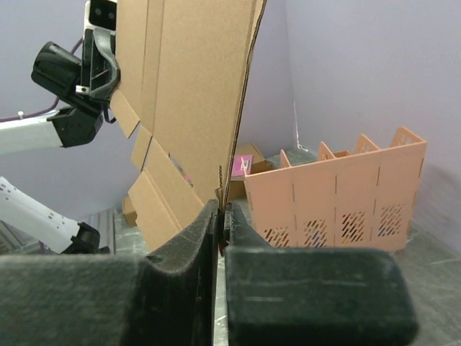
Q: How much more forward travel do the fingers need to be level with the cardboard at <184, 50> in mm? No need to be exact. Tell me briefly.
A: Approximately 101 millimeters.
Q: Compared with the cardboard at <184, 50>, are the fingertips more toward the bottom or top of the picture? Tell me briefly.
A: The fingertips are nearer the bottom of the picture than the cardboard at <184, 50>.
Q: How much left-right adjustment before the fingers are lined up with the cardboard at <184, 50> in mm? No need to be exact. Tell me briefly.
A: My estimate is 32 millimeters left.
